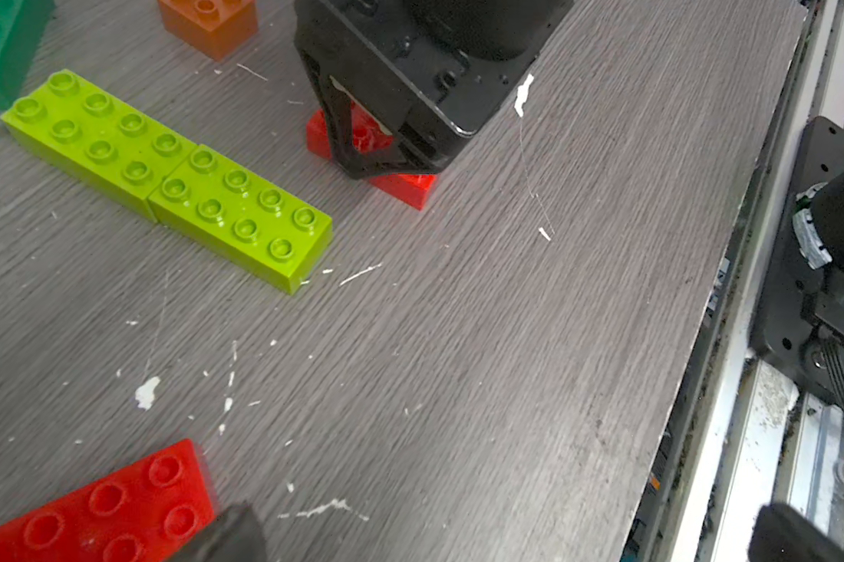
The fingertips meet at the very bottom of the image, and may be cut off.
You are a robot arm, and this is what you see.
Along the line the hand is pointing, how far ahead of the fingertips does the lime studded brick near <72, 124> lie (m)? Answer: The fingertips would come level with the lime studded brick near <72, 124> after a forward move of 0.143 metres.
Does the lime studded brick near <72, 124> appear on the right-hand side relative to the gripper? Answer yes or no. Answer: no
